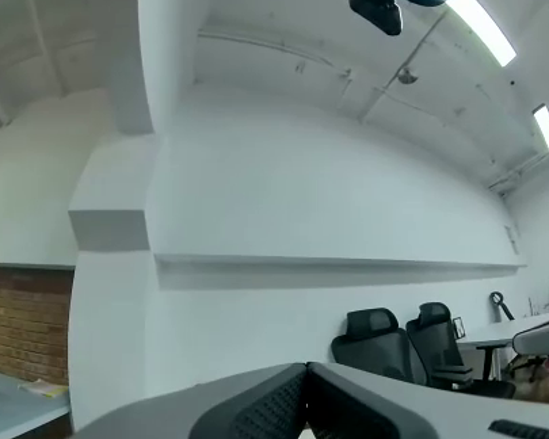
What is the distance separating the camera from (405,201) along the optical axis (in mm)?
1874

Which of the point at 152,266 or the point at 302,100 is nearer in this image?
the point at 152,266

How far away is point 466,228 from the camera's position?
6.714 ft

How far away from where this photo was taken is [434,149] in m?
2.63

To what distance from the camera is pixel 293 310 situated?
130.8cm

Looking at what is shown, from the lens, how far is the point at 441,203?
6.797 feet

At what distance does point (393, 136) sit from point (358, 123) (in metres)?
0.59

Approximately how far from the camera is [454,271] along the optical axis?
6.044 feet

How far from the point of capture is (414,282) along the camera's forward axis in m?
1.63

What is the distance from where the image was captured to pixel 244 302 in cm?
127.9

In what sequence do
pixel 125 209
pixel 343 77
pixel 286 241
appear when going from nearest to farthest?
pixel 125 209 < pixel 286 241 < pixel 343 77

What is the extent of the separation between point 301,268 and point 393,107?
2.27 meters

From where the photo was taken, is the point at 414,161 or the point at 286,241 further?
the point at 414,161

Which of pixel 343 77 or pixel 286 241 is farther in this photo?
pixel 343 77

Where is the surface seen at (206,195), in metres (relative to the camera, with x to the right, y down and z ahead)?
(-0.448, -0.164, 1.376)

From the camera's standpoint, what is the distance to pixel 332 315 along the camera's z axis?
134.0 cm

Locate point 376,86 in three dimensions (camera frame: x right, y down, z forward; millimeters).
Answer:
(1063, -1560, 2014)

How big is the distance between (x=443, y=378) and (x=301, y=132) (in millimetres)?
2242

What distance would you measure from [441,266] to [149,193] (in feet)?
8.72

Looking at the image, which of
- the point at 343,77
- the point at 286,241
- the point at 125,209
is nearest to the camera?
the point at 125,209

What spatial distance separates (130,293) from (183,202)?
629 mm

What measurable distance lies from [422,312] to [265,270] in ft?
4.45

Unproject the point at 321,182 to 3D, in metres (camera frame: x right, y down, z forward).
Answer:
(0.382, -0.315, 1.672)
